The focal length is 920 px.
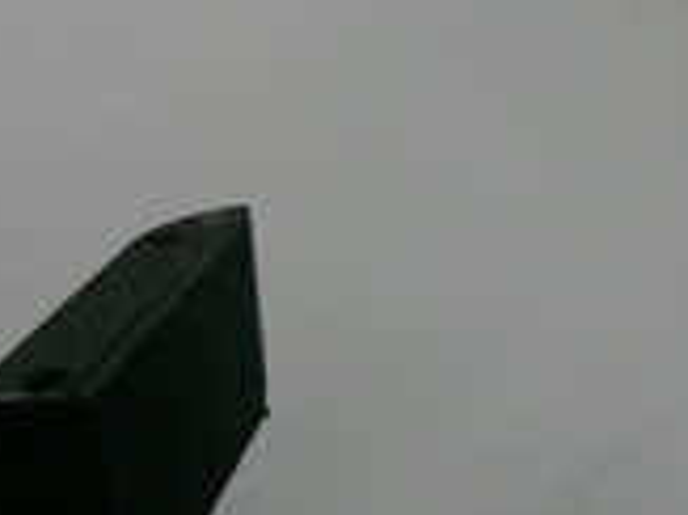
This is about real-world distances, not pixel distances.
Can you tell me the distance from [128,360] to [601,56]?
0.29m

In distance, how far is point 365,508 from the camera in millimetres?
209

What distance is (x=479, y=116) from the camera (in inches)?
11.99

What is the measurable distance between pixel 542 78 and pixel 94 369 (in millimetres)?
271

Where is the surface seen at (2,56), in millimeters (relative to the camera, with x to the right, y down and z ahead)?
(-117, -71, 343)

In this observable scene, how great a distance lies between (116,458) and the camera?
0.242 feet

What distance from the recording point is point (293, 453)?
220mm

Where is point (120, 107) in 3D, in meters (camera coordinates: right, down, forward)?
(-0.071, -0.050, 0.318)

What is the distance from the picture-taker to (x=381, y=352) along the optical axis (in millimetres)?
238

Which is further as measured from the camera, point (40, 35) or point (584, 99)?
point (40, 35)

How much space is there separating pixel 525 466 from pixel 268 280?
89mm

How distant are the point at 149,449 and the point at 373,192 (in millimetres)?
206

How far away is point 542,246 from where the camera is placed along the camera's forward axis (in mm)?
260

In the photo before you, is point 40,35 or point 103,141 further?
point 40,35

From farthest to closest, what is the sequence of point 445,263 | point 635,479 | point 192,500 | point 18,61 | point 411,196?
1. point 18,61
2. point 411,196
3. point 445,263
4. point 635,479
5. point 192,500

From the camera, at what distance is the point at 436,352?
23.7cm

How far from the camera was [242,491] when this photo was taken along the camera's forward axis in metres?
0.21

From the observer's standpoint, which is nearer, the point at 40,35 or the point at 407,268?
the point at 407,268

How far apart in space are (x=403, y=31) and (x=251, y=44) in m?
0.06

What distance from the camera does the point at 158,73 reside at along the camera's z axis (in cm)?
33.0

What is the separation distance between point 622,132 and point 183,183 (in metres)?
0.14

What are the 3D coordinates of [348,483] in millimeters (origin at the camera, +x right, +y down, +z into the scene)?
(2, 51, 214)

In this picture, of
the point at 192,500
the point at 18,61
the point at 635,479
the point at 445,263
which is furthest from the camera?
the point at 18,61
